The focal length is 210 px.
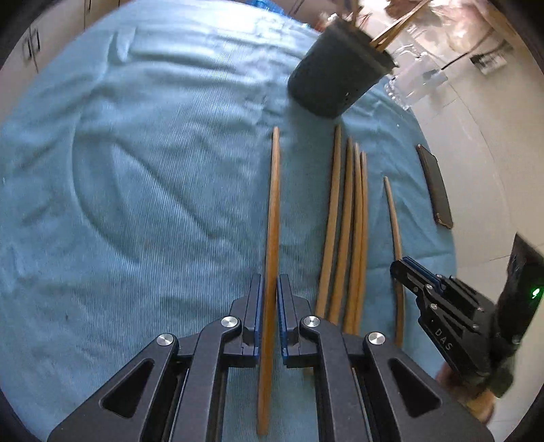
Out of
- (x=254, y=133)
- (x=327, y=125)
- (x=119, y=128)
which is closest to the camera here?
(x=119, y=128)

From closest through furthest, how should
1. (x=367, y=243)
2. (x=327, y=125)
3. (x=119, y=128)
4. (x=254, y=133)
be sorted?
(x=119, y=128) < (x=254, y=133) < (x=367, y=243) < (x=327, y=125)

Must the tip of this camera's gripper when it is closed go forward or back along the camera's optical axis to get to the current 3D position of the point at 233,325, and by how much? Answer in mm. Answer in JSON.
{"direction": "back", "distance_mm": 53}

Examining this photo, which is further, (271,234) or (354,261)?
(354,261)

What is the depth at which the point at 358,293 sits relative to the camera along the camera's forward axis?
0.156 m

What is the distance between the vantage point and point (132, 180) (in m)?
0.111

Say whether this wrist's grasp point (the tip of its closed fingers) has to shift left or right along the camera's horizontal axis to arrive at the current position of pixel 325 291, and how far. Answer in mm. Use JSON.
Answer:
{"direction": "right", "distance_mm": 40}

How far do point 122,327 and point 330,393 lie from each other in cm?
11.1

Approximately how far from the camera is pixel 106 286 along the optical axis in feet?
0.294

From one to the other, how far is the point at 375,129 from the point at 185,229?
276 millimetres

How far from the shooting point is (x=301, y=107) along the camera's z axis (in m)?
0.192

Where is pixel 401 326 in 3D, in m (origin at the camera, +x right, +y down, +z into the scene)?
(0.135, 0.104, 0.168)

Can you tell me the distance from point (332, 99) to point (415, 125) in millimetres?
339

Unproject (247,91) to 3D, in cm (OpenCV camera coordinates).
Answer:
(-2.2, -12.8, 16.8)

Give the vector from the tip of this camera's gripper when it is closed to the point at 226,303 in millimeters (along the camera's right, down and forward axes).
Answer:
(-26, 11, -13)

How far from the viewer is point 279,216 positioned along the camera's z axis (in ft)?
0.484

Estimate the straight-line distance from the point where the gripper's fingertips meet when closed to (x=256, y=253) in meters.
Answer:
0.020

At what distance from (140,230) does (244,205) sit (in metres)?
0.070

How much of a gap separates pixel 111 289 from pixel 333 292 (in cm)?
15.1

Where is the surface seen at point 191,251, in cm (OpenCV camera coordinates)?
(-4.7, 1.5, 11.7)

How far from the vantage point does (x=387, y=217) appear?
203 millimetres

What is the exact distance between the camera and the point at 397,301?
178mm

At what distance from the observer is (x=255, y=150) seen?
154 mm

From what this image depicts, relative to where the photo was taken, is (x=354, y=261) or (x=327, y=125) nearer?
(x=354, y=261)

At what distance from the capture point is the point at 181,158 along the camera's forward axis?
5.05 inches

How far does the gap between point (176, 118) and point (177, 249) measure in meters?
0.099

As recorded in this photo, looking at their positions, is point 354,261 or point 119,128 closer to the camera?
point 119,128
